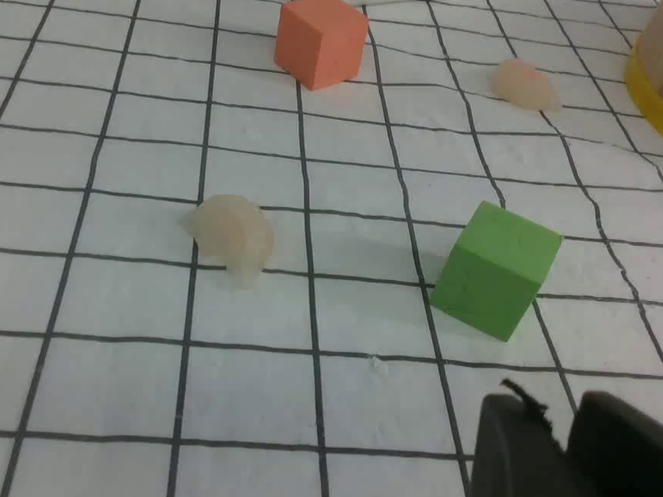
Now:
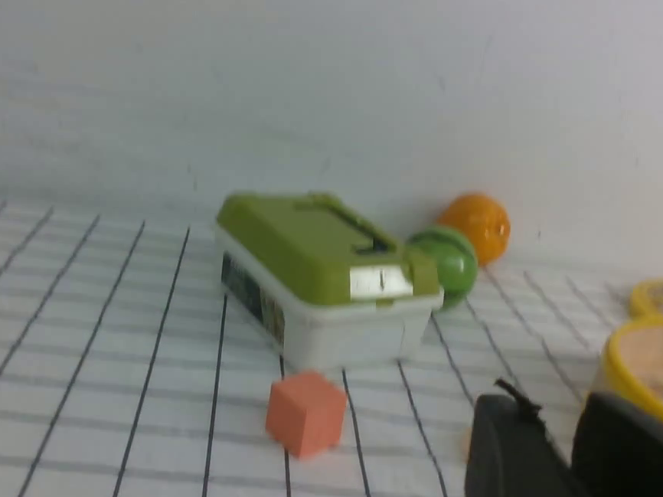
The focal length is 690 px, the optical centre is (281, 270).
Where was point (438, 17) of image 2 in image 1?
out of view
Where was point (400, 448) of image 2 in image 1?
[425, 84]
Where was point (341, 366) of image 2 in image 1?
[360, 2]
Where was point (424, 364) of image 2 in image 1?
[457, 4]
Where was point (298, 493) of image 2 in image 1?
[311, 118]
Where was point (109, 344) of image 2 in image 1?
out of view
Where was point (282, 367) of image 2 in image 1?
out of view
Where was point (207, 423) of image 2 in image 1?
[209, 51]
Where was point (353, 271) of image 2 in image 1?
out of view
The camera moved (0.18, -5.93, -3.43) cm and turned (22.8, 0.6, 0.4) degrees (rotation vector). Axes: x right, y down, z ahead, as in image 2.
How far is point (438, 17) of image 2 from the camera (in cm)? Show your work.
In image 1: out of view, so can't triangulate
Estimated depth ≈ 71.3 cm
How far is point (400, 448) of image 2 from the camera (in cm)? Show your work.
In image 1: (425, 84)
Lens distortion: small
With the camera's turn undone = (425, 84) rotated by (-22.8, -0.6, -0.4) degrees = (413, 363)
Parallax in y = 363 - 448 = -85 px
Pixels from centre = 363 - 270 = 93 px
Depth = (focal length × move down - pixels from centre × move ahead) / parallax = (690 × (-5.93) - 93 × (-3.43)) / (-85) = (-4091.7 - (-318.99)) / (-85) = -3772.71 / (-85) = 44.4 cm
